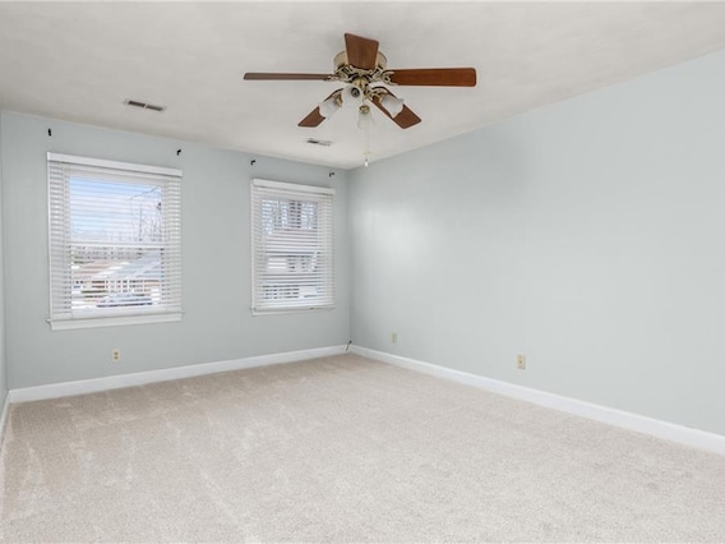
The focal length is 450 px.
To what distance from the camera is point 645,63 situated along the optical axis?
2878 mm

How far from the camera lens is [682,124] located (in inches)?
114

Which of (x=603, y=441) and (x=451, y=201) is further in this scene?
(x=451, y=201)

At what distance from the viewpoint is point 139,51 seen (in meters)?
2.66

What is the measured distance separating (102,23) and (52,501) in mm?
2458

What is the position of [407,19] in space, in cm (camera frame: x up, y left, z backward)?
(132, -24, -234)

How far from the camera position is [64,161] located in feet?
12.9

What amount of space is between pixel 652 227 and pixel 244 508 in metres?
3.05

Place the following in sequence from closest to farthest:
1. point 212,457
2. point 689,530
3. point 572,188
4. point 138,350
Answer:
point 689,530 < point 212,457 < point 572,188 < point 138,350

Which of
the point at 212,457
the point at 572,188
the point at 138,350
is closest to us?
the point at 212,457

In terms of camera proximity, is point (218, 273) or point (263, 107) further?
point (218, 273)

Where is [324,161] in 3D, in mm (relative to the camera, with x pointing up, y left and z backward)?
(1350, 461, -5458)

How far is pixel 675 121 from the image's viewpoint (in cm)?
293

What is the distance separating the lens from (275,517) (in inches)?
81.0

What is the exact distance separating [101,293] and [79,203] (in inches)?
33.0

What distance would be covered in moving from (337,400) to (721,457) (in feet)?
8.63

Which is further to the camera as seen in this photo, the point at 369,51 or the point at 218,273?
the point at 218,273

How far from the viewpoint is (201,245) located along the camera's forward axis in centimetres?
472

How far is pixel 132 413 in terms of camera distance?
349 centimetres

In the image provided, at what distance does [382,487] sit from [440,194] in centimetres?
307

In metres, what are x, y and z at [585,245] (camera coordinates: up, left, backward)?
(0.20, -1.70, -3.43)

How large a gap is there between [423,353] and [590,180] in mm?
2396

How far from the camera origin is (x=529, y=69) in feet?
9.66
